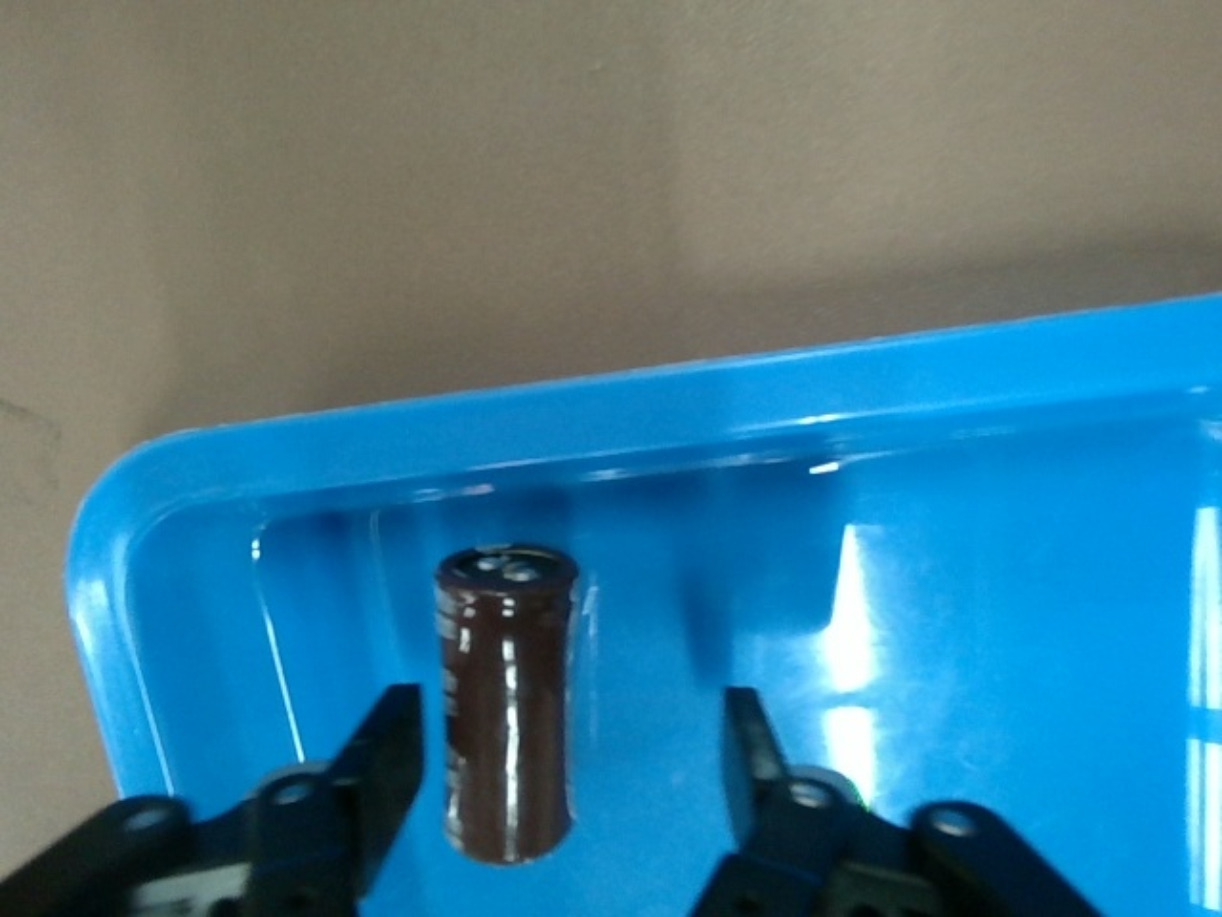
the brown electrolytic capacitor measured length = 7 centimetres
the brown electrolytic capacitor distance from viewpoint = 15 centimetres
